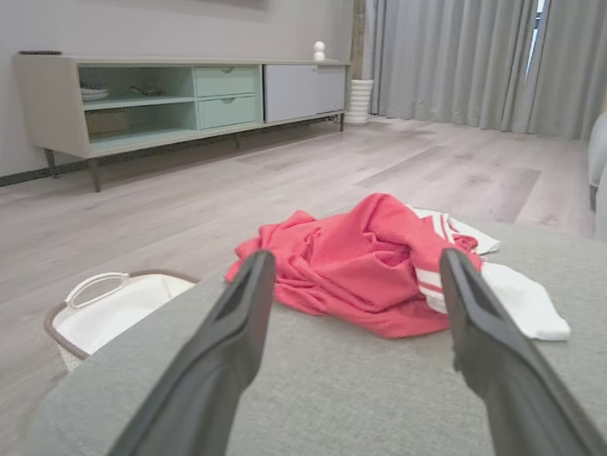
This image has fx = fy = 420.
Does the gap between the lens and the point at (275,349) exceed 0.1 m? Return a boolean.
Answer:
true
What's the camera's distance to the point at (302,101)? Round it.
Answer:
about 2.7 m
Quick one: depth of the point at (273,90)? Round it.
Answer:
about 2.5 m
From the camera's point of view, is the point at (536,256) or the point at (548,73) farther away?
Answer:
the point at (548,73)
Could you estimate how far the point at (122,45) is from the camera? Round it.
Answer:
about 2.1 m
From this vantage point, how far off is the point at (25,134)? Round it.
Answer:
about 1.9 m
